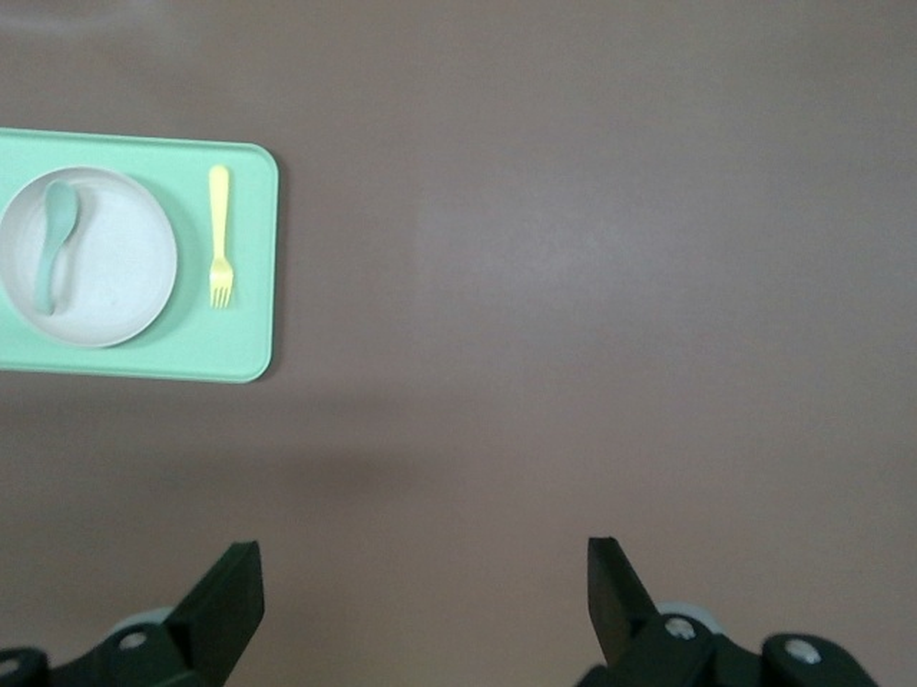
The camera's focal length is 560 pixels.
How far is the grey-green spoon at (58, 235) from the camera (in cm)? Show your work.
Real size ≈ 14.8 cm
Edge pixels: (50, 314), (64, 182)
Size in pixels = √((64 - 50)² + (314 - 182)²) = 133 px
Distance = focal length × real size / size in pixels = 560 × 14.8 / 133 = 62.3 cm
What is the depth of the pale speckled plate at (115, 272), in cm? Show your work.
Real size ≈ 19.9 cm
Edge pixels: (88, 166), (88, 347)
Size in pixels = 347 - 166 = 181 px
Distance = focal length × real size / size in pixels = 560 × 19.9 / 181 = 61.6 cm
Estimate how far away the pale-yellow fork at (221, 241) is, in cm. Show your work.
Real size ≈ 16.0 cm
Edge pixels: (220, 165), (222, 308)
Size in pixels = √((222 - 220)² + (308 - 165)²) = 143 px
Distance = focal length × real size / size in pixels = 560 × 16.0 / 143 = 62.7 cm
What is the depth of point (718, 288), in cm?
63.2
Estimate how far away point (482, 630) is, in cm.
65.4
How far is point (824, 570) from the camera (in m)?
0.652
